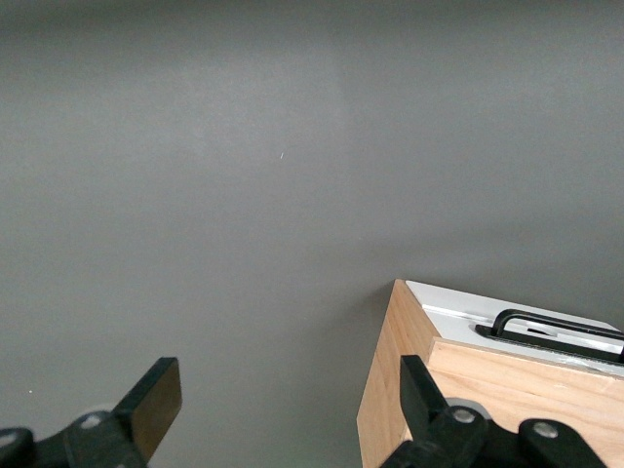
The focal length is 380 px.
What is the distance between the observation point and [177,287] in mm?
595

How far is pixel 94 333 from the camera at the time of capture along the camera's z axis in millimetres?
613

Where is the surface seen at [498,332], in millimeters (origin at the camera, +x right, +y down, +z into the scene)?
(208, 107, 425)

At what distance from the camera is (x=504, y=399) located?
39.2 centimetres

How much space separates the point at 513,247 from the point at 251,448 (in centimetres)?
55.0

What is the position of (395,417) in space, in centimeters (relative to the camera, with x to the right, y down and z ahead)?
(9.4, 21.1, 44.1)

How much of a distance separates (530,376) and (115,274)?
58.1 centimetres

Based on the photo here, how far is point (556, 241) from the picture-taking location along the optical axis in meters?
0.570

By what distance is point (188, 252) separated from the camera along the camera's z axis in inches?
22.95

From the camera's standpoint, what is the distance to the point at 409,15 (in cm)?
51.2

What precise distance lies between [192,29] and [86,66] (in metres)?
0.162

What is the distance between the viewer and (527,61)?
52.1cm

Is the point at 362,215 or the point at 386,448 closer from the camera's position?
the point at 386,448

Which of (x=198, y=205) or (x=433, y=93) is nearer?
(x=433, y=93)

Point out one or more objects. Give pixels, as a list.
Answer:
- drawer [545, 330]

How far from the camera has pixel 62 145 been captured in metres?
0.553

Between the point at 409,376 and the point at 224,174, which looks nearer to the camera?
the point at 409,376
